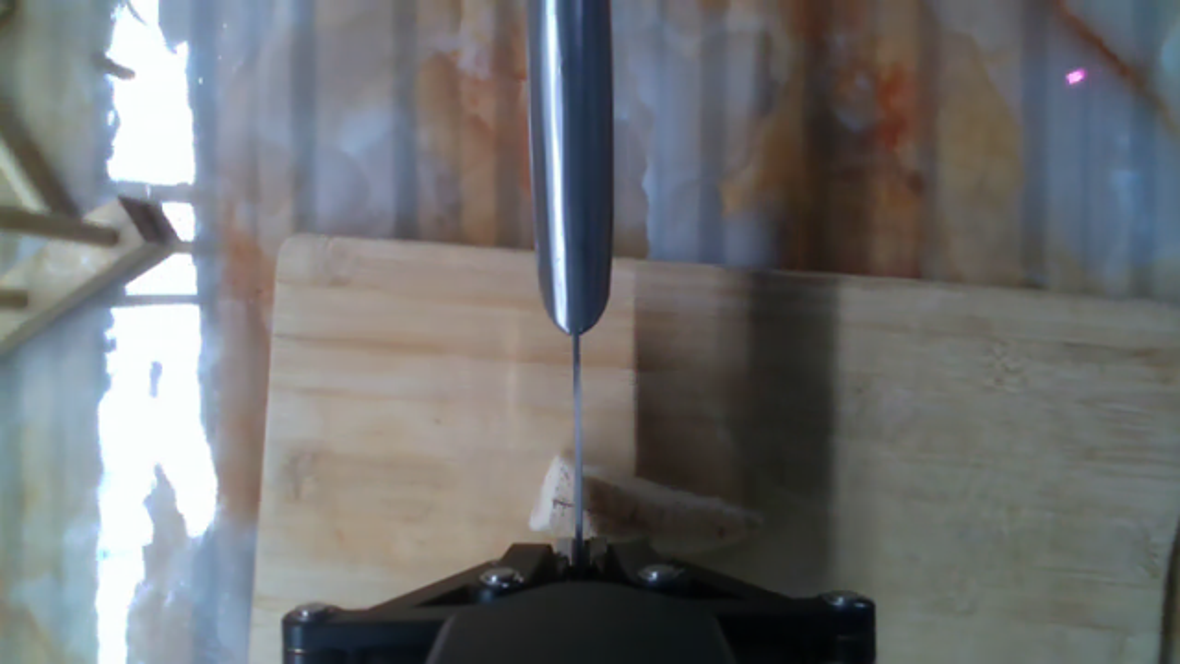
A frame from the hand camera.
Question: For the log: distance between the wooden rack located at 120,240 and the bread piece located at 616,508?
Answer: ~213 millimetres.

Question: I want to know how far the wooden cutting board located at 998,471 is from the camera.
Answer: ~301 millimetres.

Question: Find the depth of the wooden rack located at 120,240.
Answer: ~319 millimetres.

